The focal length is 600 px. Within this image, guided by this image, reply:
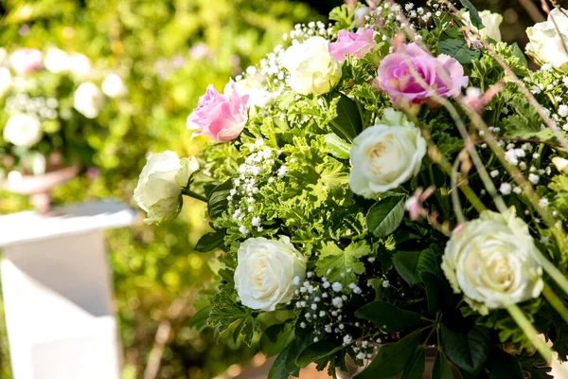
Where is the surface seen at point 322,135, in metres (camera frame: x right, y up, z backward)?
(0.05, 0.07, -0.80)

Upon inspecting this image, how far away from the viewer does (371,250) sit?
0.76 metres

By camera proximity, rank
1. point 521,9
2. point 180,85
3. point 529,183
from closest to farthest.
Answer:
point 529,183 < point 180,85 < point 521,9

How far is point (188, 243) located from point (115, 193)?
48cm

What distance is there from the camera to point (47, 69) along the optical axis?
223 cm

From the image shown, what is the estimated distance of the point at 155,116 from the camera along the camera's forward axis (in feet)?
10.3

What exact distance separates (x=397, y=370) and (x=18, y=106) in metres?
1.86

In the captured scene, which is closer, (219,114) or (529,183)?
(529,183)

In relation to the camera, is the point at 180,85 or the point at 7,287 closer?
the point at 7,287

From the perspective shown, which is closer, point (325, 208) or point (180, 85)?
point (325, 208)

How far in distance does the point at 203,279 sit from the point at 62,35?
4.89 ft

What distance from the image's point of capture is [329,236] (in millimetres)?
770

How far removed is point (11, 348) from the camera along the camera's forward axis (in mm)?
2262

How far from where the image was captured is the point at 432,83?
701mm

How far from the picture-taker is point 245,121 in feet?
2.87

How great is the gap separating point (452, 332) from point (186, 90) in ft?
8.18

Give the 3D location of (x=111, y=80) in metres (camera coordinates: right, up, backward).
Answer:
(-0.67, 0.42, -2.33)

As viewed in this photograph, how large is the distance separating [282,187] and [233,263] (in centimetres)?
15

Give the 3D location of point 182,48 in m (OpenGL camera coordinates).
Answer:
(-0.55, 0.77, -3.29)

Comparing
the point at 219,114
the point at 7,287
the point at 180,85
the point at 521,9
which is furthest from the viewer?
the point at 521,9

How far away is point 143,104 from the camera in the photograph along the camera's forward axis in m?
3.23

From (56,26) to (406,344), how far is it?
3.06 meters

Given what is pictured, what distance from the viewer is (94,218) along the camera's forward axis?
2.21 meters
